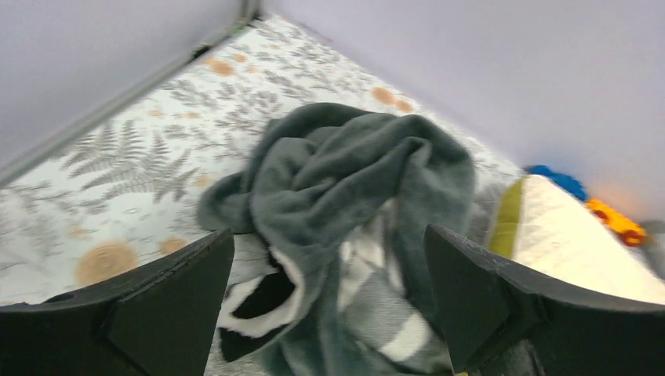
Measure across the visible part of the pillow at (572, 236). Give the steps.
Physical span ~ 21.4 cm
Opposite edges: (498, 205), (648, 269)
Span in pixels = sqrt((648 - 498)**2 + (269 - 205)**2) = 163 px
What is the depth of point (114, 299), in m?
0.069
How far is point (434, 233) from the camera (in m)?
0.137
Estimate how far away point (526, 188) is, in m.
0.422
